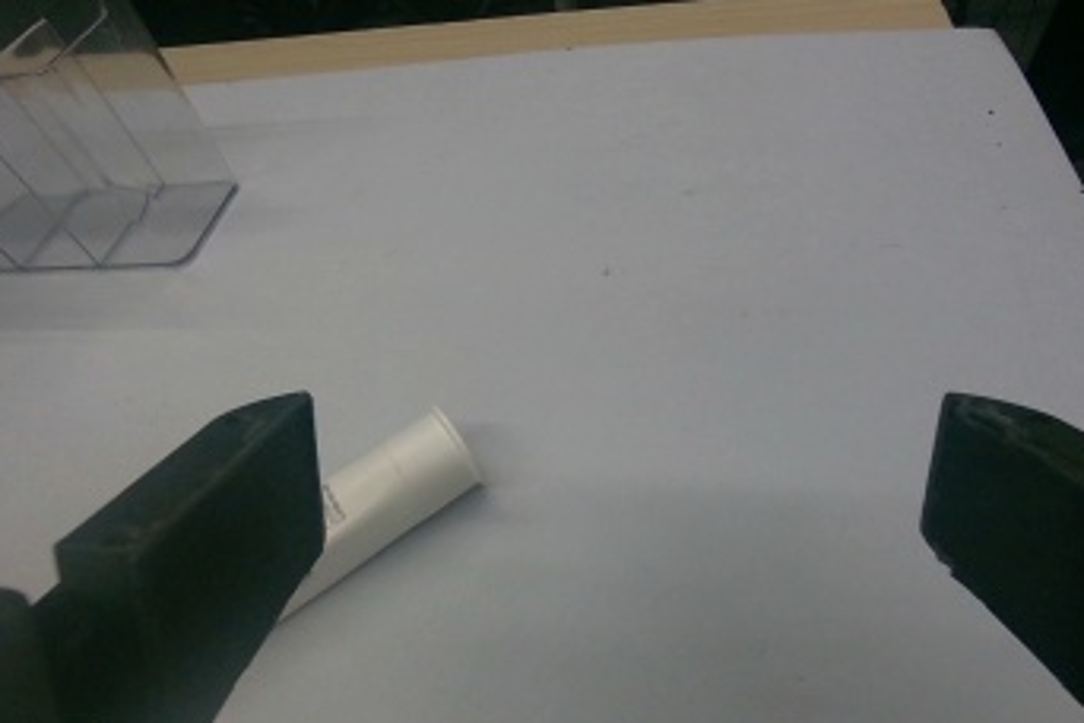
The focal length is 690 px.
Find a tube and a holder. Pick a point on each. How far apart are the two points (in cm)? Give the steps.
Tube: pixel (394, 489), depth ≈ 17.9 cm
Holder: pixel (61, 144), depth ≈ 26.7 cm
Offset in the image plane ≈ 19.3 cm
Depth offset = 26.7 − 17.9 = 8.8 cm
Total distance = √(offset in the image plane² + depth offset²) = √(19.3² + 8.8²) = 21.2 cm
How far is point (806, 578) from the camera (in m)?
0.169
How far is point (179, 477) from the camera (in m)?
0.070
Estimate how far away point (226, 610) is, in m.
0.071
